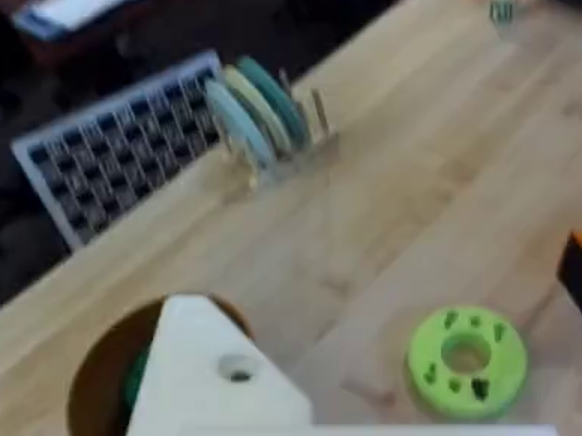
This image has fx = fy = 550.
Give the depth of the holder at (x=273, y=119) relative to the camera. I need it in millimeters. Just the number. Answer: 598
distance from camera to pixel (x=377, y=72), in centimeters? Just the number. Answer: 75.8
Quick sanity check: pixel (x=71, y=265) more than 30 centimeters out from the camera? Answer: yes
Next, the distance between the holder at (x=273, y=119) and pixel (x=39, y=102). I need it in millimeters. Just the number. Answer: 2518
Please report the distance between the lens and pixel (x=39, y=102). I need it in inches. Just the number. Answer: 108.5
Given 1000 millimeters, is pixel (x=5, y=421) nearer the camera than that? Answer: yes
